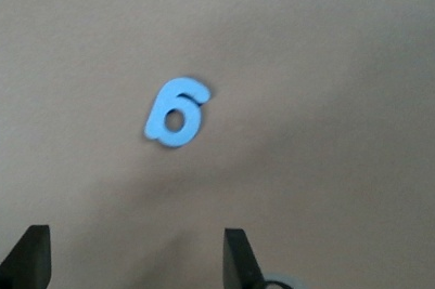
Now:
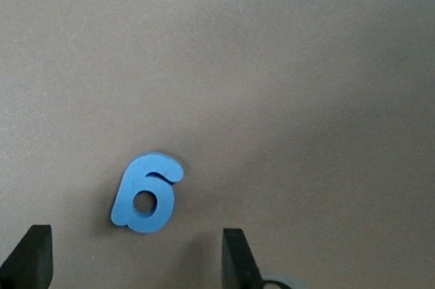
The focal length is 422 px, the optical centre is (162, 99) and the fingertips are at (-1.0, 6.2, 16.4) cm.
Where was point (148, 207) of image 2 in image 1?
[178, 124]
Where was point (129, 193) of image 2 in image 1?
[161, 111]
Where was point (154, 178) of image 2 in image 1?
[184, 98]
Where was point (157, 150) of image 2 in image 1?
[188, 76]
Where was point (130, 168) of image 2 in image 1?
[164, 89]
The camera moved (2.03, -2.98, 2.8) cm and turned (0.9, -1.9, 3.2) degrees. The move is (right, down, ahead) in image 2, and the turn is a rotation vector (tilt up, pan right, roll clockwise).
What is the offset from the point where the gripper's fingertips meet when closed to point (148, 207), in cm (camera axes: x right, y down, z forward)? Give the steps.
In image 1: (178, 124)
Lens distortion: small
Corrected for the turn = (178, 124) rotated by (-0.9, 1.9, -3.2) degrees = (194, 129)
Shift in y = 129 - 207 = -78 px
Pixels from centre = 129 - 99 = 30 px
Depth = (focal length * move down - pixels from centre * move ahead) / shift = (422 * (-2.98) - 30 * 2.8) / (-78) = (-1257.56 - 84) / (-78) = -1341.56 / (-78) = 17.2 cm
Right of the camera = (x - centre x) * depth / focal length = (148 - 162) * 17.2 / 422 = -0.6 cm
Down from the camera = (y - centre y) * depth / focal length = (207 - 99) * 17.2 / 422 = 4.4 cm
Offset = (right, down, depth) - fingertips = (-0.6, 4.4, 17.2) - (-1.0, 6.2, 16.4) = (0.4, -1.8, 0.8) cm
If I closed now, would that point be between the fingertips? maybe
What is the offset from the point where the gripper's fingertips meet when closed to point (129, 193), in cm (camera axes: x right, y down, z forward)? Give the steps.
In image 1: (161, 111)
Lens distortion: small
Corrected for the turn = (161, 111) rotated by (-0.9, 1.9, -3.2) degrees = (176, 117)
Shift in y = 117 - 193 = -76 px
Pixels from centre = 117 - 99 = 18 px
Depth = (focal length * move down - pixels from centre * move ahead) / shift = (422 * (-2.98) - 18 * 2.8) / (-76) = (-1257.56 - 50.4) / (-76) = -1307.96 / (-76) = 17.2 cm
Right of the camera = (x - centre x) * depth / focal length = (129 - 162) * 17.2 / 422 = -1.3 cm
Down from the camera = (y - centre y) * depth / focal length = (193 - 99) * 17.2 / 422 = 3.8 cm
Offset = (right, down, depth) - fingertips = (-1.3, 3.8, 17.2) - (-1.0, 6.2, 16.4) = (-0.3, -2.4, 0.8) cm
If I closed now, would that point be between the fingertips? no
